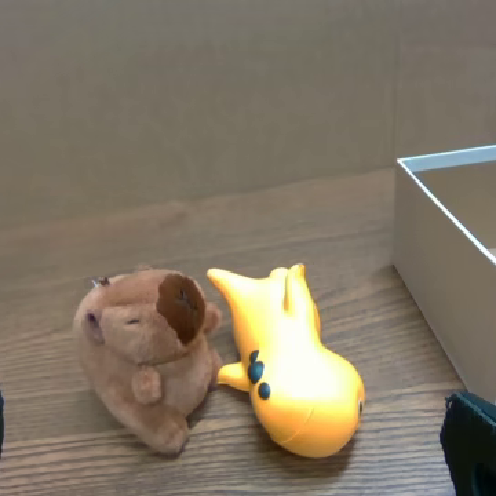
In camera-relative terms, what left/right, up/down and forward/back movement carries the yellow toy located at (301, 380) to the position of the brown plush animal located at (145, 321)? Use millimetres. Count right and up and forward as positive. Format: JSON -> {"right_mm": -85, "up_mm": 30, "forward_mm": 9}
Suppose the fingers open to 200 mm. Is the brown plush animal located at (145, 321) too wide to slip between them? Format: JSON -> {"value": false}
